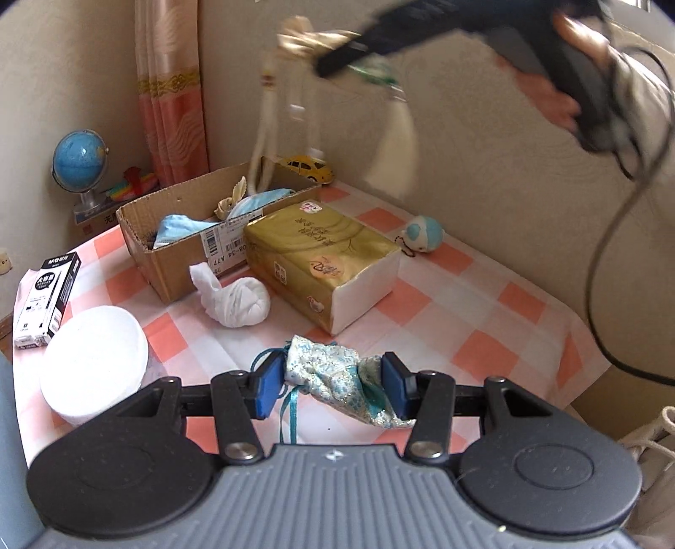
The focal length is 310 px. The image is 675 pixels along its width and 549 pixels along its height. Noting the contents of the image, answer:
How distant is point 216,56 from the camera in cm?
61.7

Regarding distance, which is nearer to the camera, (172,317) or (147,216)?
(172,317)

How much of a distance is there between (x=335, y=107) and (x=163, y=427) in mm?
529

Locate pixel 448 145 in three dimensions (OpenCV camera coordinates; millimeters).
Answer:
(154, -187, 374)

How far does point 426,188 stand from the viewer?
43.0cm

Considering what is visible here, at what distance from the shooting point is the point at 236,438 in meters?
0.064

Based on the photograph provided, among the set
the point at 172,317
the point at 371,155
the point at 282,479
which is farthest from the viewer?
the point at 371,155

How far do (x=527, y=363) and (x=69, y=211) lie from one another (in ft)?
4.511

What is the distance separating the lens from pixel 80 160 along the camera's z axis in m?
0.689

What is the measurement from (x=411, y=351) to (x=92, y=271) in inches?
15.96

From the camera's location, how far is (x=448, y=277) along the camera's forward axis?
354 mm

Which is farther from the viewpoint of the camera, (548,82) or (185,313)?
(185,313)

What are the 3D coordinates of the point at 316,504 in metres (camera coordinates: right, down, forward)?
(-0.003, 0.039, 0.046)

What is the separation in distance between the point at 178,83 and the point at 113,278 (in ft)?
2.102

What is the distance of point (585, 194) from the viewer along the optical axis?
0.267m

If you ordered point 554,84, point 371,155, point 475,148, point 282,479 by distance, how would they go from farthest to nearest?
point 371,155 → point 475,148 → point 554,84 → point 282,479

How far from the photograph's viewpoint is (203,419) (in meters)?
0.213

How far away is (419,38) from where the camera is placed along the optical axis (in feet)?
0.390

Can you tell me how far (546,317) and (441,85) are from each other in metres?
0.318

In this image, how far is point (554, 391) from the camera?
0.252 m

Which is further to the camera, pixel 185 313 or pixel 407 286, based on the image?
pixel 407 286

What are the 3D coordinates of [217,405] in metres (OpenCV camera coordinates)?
(-0.032, 0.034, 0.079)

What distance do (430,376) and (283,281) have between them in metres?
0.211
